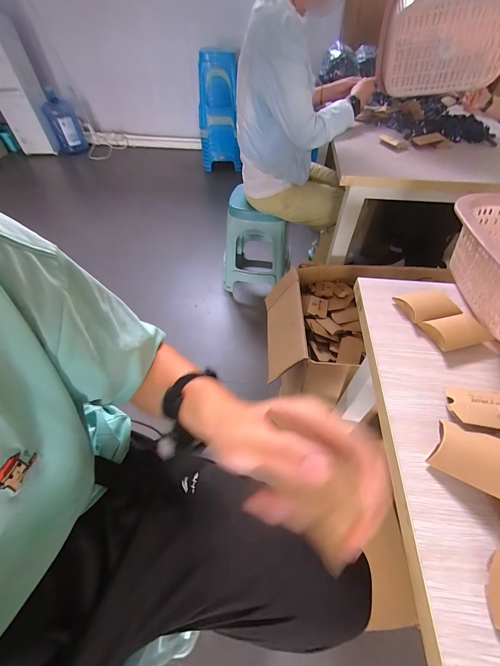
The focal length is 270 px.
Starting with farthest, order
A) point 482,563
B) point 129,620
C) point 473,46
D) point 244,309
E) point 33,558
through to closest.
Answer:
point 244,309
point 473,46
point 129,620
point 33,558
point 482,563

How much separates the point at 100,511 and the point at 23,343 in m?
0.262

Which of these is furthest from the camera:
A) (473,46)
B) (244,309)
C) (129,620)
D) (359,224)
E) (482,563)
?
(244,309)

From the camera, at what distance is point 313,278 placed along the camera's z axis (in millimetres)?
915

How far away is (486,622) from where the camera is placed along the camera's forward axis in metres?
0.210

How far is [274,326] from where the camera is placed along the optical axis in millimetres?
985

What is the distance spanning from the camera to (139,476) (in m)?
0.382

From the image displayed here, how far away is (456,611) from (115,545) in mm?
352

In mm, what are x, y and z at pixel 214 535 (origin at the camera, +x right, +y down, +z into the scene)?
(-45, 256, 345)

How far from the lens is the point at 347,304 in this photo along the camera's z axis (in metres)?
0.832

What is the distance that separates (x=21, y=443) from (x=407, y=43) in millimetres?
1240

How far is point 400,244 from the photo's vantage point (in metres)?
1.520

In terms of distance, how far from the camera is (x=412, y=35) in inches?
29.40

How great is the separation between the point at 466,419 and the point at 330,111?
40.08 inches

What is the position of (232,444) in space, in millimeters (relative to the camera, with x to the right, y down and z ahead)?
(-12, 73, 178)

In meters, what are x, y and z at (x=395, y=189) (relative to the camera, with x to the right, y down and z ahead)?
(0.396, -0.393, 0.746)

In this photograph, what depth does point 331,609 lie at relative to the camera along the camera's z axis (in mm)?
303

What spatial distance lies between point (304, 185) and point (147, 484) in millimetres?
1183

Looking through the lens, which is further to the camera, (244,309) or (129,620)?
(244,309)

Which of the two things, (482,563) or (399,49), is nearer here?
(482,563)

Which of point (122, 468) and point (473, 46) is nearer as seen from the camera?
point (122, 468)

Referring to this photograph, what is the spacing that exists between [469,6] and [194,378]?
116.2 cm

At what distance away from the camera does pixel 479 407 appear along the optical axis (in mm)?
295
